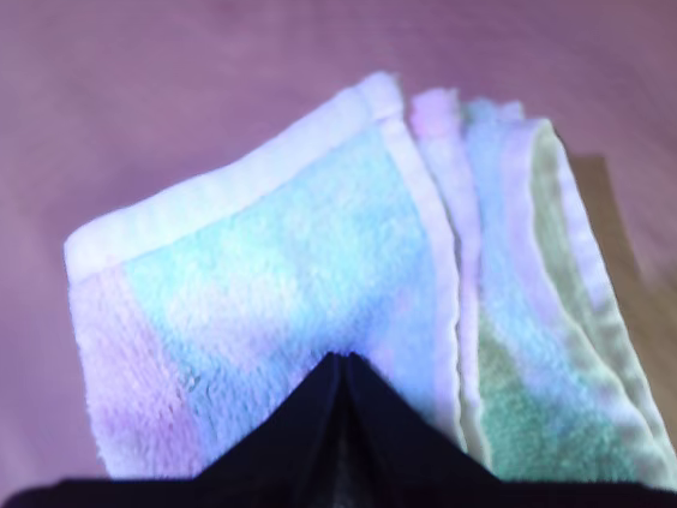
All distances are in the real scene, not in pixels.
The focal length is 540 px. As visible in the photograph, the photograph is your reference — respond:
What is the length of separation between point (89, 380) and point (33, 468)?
0.153ft

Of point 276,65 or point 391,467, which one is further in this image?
point 276,65

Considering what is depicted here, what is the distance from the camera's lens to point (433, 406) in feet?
0.383

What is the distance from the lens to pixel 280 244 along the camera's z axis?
133mm

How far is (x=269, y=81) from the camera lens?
0.154 m

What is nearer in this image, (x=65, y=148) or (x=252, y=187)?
(x=252, y=187)

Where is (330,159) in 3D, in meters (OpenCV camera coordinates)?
(-0.002, -0.023, 0.132)

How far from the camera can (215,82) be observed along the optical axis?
0.160 meters

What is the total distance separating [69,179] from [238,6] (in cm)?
7.5

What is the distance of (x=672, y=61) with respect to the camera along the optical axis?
0.401ft

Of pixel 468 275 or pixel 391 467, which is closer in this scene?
pixel 391 467

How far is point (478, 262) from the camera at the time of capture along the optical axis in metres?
0.121

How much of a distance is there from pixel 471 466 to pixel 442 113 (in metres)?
0.079

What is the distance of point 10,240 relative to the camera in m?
0.176

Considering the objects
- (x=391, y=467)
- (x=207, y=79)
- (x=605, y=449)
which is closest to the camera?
(x=391, y=467)

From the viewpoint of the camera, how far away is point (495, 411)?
11.5cm

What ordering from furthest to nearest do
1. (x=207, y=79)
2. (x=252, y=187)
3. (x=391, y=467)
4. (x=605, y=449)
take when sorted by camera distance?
(x=207, y=79) > (x=252, y=187) > (x=605, y=449) > (x=391, y=467)

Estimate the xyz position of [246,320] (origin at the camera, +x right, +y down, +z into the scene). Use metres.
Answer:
(-0.022, 0.016, 0.133)

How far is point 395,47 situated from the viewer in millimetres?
144

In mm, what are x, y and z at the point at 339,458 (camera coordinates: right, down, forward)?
(0, 42, 112)

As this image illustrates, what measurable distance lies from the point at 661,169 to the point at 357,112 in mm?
69

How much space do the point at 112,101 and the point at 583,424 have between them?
0.518 feet
